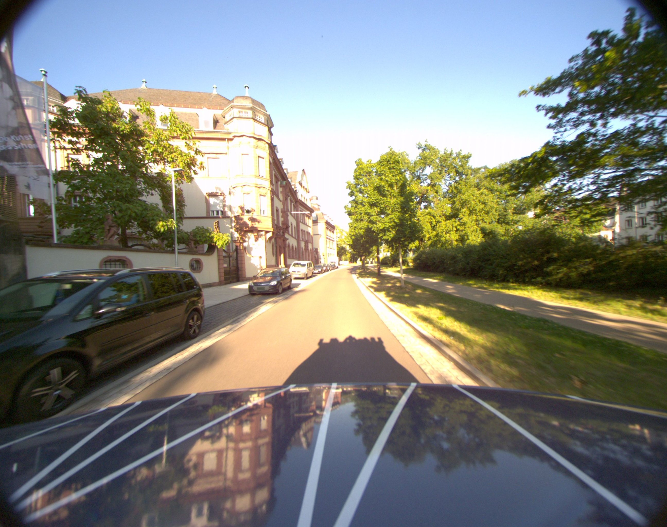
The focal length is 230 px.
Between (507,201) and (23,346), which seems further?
(507,201)

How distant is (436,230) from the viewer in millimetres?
27855

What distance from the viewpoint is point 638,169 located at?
6268mm

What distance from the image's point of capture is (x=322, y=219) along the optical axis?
247 ft

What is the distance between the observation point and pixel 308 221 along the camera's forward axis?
5743 centimetres

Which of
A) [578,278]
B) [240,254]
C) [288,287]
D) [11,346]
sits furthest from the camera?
[240,254]

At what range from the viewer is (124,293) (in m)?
4.06

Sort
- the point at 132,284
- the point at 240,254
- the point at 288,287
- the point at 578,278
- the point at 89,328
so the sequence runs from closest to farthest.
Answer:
1. the point at 89,328
2. the point at 132,284
3. the point at 578,278
4. the point at 288,287
5. the point at 240,254

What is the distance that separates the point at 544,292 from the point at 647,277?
2439 mm

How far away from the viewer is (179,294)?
5.07 meters

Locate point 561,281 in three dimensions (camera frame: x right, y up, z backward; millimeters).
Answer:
(8476, -582, -8775)

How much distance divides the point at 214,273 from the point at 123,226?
7069 millimetres

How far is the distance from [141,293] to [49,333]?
4.62 ft

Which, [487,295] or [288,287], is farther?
[288,287]

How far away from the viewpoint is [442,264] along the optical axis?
64.2ft

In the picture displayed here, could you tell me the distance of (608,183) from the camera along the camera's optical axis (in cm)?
703

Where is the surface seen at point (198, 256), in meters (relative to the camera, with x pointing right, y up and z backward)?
(-9.26, 0.63, -15.84)

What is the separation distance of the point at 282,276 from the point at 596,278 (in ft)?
44.4

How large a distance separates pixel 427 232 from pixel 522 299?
66.9 feet

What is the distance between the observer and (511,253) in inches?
447

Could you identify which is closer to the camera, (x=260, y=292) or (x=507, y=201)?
(x=260, y=292)

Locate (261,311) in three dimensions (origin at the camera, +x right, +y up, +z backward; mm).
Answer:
(-2826, -1742, -9072)

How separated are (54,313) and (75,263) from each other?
6760 mm
